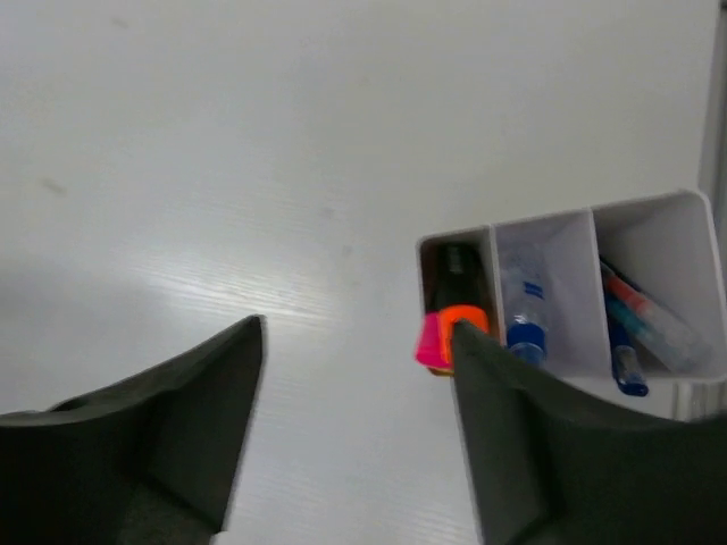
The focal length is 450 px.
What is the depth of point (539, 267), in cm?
31.1
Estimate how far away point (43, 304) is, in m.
0.40
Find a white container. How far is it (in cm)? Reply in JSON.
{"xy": [660, 239], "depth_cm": 25.4}
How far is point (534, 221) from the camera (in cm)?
26.5
